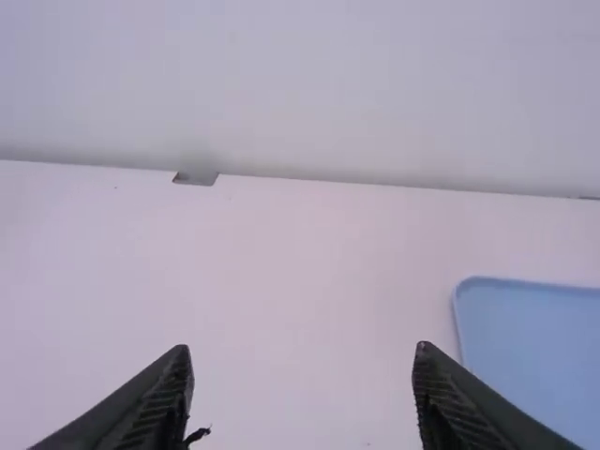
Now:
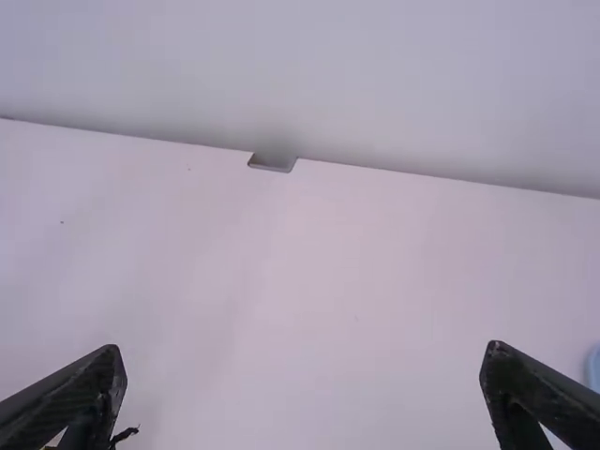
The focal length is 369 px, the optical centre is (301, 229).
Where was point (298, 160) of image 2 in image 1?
[219, 176]
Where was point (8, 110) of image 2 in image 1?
out of view
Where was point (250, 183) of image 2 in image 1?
[176, 194]
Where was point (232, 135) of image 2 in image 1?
[157, 156]
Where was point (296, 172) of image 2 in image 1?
[218, 183]
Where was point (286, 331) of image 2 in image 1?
[216, 306]
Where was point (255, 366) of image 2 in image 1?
[189, 336]
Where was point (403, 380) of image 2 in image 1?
[318, 330]
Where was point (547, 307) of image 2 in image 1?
[423, 266]
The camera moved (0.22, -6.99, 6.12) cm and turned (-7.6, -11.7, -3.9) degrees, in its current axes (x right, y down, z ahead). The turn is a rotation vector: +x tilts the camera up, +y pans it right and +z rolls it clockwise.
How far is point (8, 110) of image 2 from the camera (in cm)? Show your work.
Match in image 1: out of view, so can't triangulate
Depth ~ 67.5 cm
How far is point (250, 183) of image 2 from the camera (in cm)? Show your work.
Match in image 1: (176, 194)
Lens distortion: small
Corrected for the turn = (176, 194) rotated by (7.6, 11.7, 3.9) degrees = (258, 141)
Parallax in y = 141 - 183 = -42 px
Pixels from centre = 141 - 229 = -88 px
Depth = (focal length * move down - pixels from centre * move ahead) / parallax = (369 * (-6.99) - (-88) * 6.12) / (-42) = (-2579.31 - (-538.56)) / (-42) = -2040.75 / (-42) = 48.6 cm
